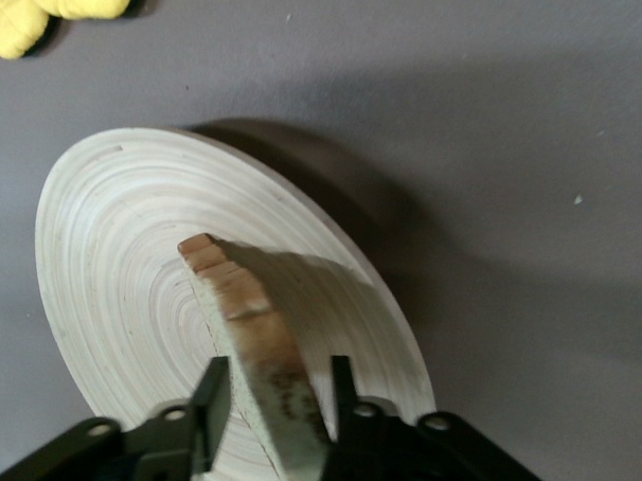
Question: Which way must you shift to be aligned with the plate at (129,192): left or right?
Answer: Left

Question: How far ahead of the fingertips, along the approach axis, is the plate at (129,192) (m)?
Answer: 0.092 m

